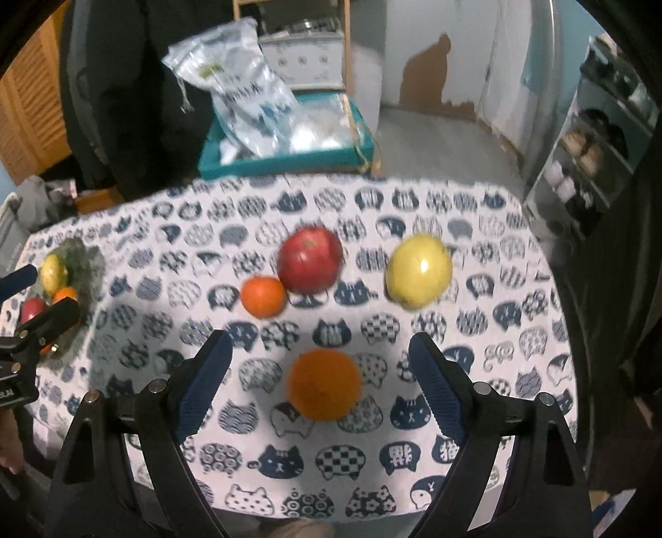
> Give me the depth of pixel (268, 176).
Roughly 18.3 inches.
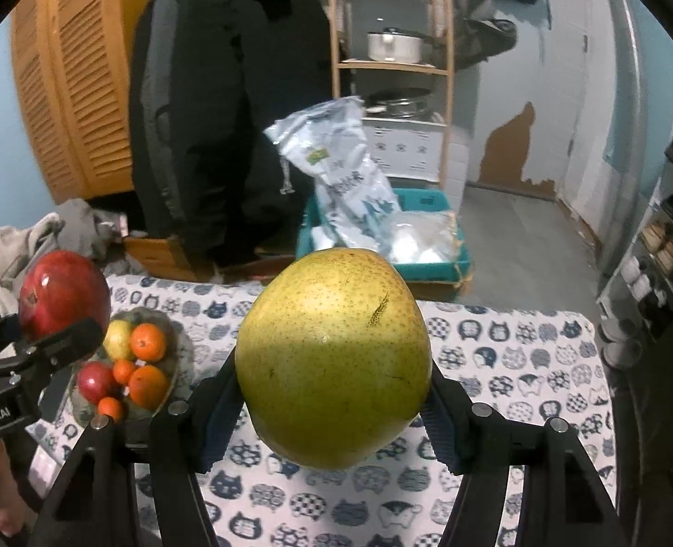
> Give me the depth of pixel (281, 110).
Roughly 21.1 inches.
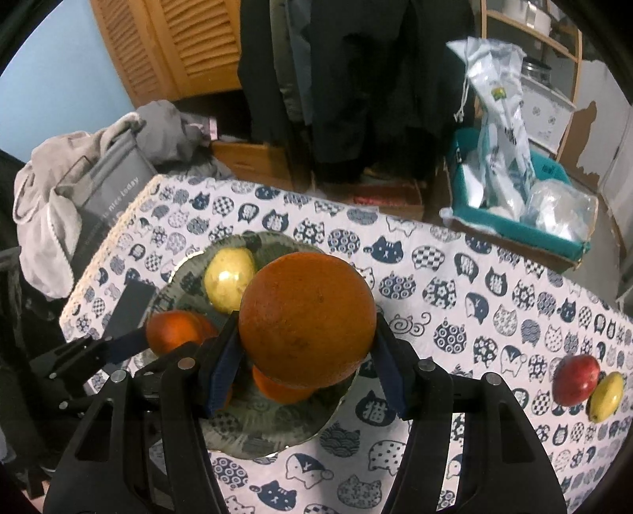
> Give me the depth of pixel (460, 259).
Roughly 9.6 inches.
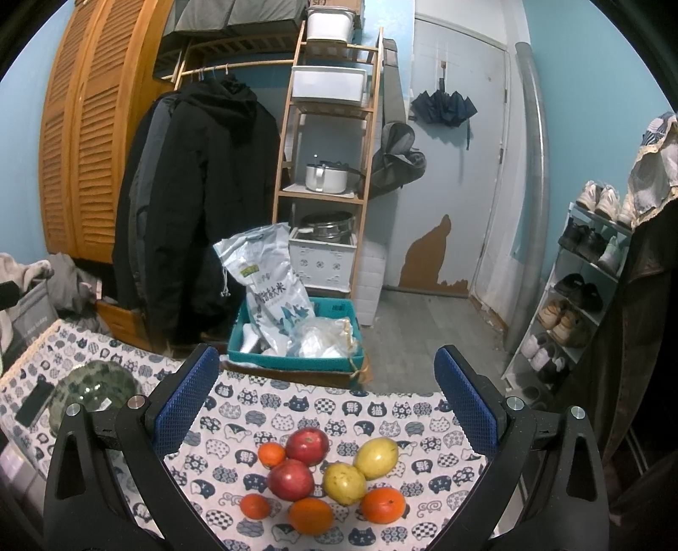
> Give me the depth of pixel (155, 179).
Roughly 22.6 inches.
